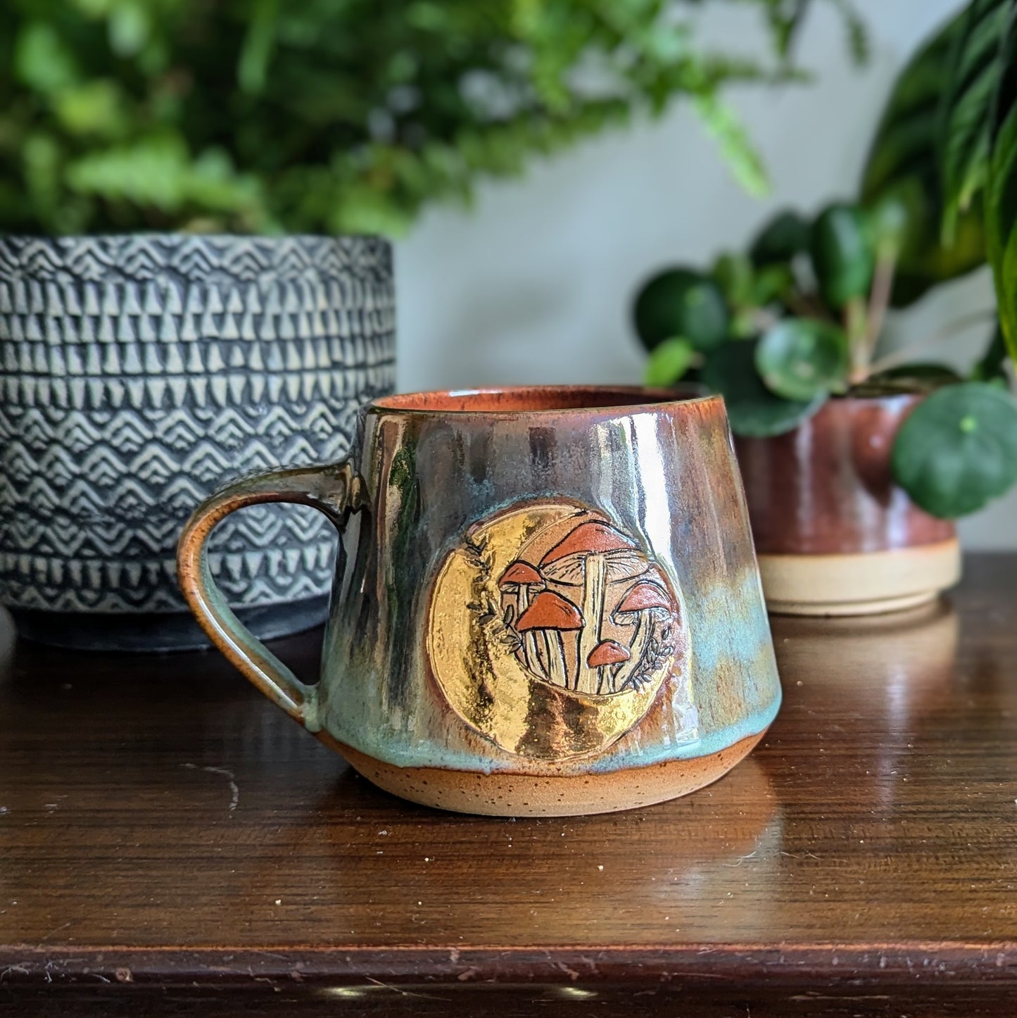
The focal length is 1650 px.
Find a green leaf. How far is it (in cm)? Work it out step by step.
Pixel: (920, 175)
Opposite edges: (916, 53), (925, 291)
Apparent size = √((925 − 916)² + (291 − 53)²) = 238 px
Physical size ≈ 8.4 cm
Depth = focal length × physical size / apparent size = 1650 × 8.4 / 238 = 58.2 cm
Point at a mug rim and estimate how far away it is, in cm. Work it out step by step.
Pixel: (520, 393)
Opposite edges: (367, 405), (722, 399)
Apparent size = √((722 − 367)² + (405 − 399)²) = 355 px
Physical size ≈ 8.8 cm
Depth = focal length × physical size / apparent size = 1650 × 8.8 / 355 = 40.9 cm
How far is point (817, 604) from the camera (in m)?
0.519
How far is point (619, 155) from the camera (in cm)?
69.5
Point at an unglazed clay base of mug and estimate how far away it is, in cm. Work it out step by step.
Pixel: (547, 787)
Opposite edges: (328, 744), (749, 750)
Apparent size = √((749 − 328)² + (750 − 744)²) = 421 px
Physical size ≈ 9.2 cm
Depth = focal length × physical size / apparent size = 1650 × 9.2 / 421 = 36.1 cm
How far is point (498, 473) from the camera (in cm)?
35.4
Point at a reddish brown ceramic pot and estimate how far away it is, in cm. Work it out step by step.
Pixel: (843, 514)
Opposite edges: (802, 424), (888, 610)
Apparent size = √((888 − 802)² + (610 − 424)²) = 205 px
Physical size ≈ 6.3 cm
Depth = focal length × physical size / apparent size = 1650 × 6.3 / 205 = 50.7 cm
